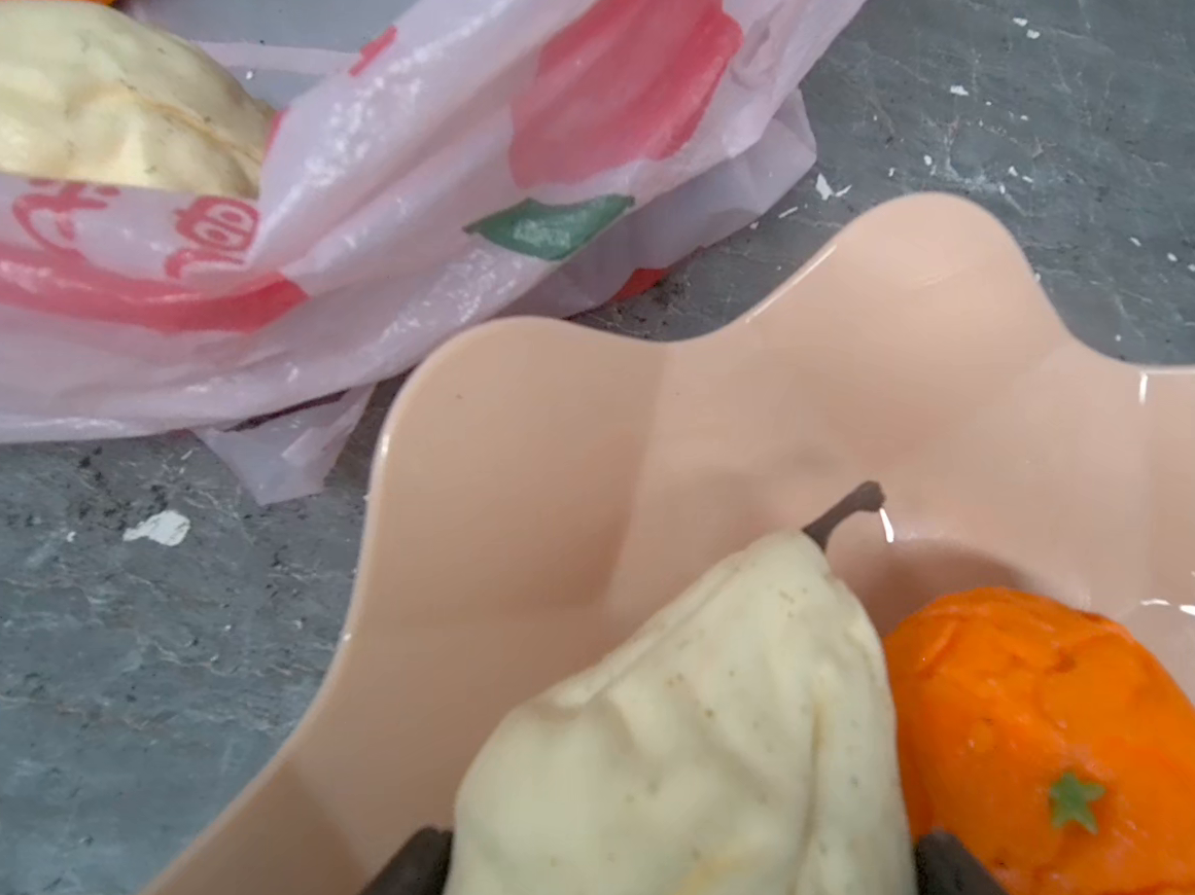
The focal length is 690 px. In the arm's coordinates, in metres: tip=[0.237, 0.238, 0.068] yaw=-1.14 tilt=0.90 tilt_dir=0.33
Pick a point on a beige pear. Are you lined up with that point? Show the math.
Beige pear: pixel (705, 702)
Going straight down, the gripper lands at: (678, 860)
Gap right in the image ≈ 0.001 m
Gap up in the image ≈ 0.016 m
Image right, in the arm's axes = (cos(yaw), sin(yaw)) = (cos(-1.14), sin(-1.14)) = (0.418, -0.909)
Image up, in the arm's axes = (-sin(yaw), cos(yaw)) = (0.909, 0.418)
Move = gap right * image right + gap up * image up = 0.001 * (0.418, -0.909) + 0.016 * (0.909, 0.418) = (0.015, 0.006) m
Target = tip + move = (0.237, 0.238) + (0.015, 0.006) = (0.252, 0.244) m
Distance to move = sqrt(0.015^2 + 0.006^2) = 0.016 m
Lined up (within 0.02 m)? 0.016 < 0.02, so yes
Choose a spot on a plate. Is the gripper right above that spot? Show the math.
Plate: pixel (918, 275)
Going straight down, the gripper lands at: (678, 860)
Gap right in the image ≈ 0.048 m
Gap up in the image ≈ 0.096 m
Image right, in the arm's axes = (cos(yaw), sin(yaw)) = (cos(-1.14), sin(-1.14)) = (0.418, -0.909)
Image up, in the arm's axes = (-sin(yaw), cos(yaw)) = (0.909, 0.418)
Move = gap right * image right + gap up * image up = 0.048 * (0.418, -0.909) + 0.096 * (0.909, 0.418) = (0.107, -0.004) m
Target = tip + move = (0.237, 0.238) + (0.107, -0.004) = (0.344, 0.234) m
Distance to move = sqrt(0.107^2 + (-0.004)^2) = 0.107 m
Lined up (within 0.02 m)? 0.107 >= 0.02, so no
